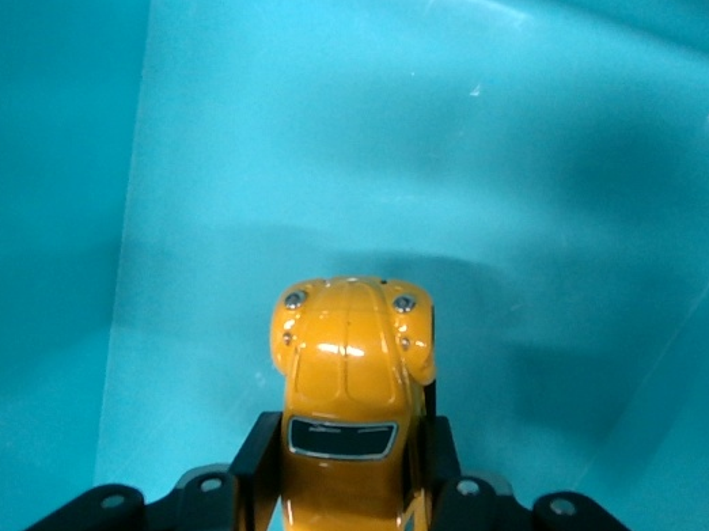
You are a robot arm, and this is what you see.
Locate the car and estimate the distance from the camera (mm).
[351, 355], 138 mm
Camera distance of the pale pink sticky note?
I don't see the pale pink sticky note anywhere in the frame.
